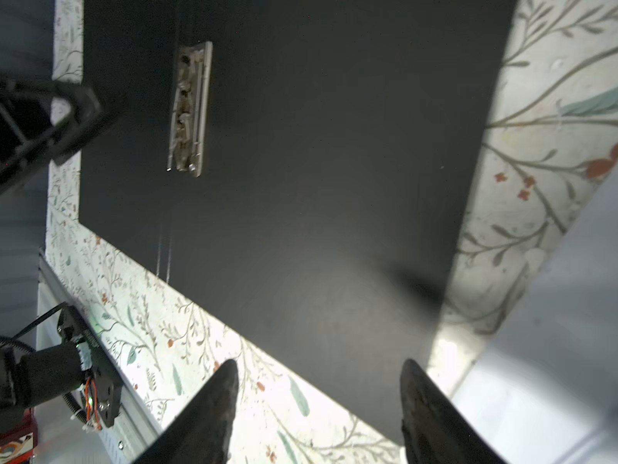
- point (603, 248) distance to camera (cm): 8.8
- range to point (342, 358) (cm): 15.3
- Distance (point (532, 275), point (467, 338)) (cm): 3.7
- point (532, 275) distance to camera (cm): 10.1
